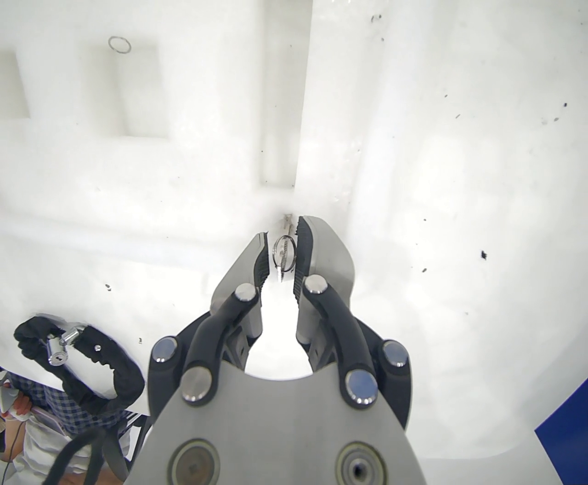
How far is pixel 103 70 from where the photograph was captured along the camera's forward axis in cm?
13.2

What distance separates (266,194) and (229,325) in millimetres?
99

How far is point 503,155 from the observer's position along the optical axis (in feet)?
0.40

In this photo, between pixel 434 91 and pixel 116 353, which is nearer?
pixel 434 91

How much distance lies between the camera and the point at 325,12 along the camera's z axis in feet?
0.35

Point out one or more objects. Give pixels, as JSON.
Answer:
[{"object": "key", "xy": [282, 252]}]

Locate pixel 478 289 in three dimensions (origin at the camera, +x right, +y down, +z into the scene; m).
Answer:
(0.153, 0.045, 0.164)

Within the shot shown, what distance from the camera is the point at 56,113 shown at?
5.78 inches

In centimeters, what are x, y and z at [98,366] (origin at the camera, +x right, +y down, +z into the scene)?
(-28.1, 19.9, 30.8)

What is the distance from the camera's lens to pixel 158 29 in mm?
119

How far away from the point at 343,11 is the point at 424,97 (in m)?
0.06

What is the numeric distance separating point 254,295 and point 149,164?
0.14 metres

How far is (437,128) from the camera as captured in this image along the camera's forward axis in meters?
0.12

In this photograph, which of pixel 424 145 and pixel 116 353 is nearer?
pixel 424 145

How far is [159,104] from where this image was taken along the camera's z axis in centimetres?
13.8

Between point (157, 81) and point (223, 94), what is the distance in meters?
0.04

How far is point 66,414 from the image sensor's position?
0.50 meters

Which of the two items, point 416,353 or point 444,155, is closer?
point 444,155
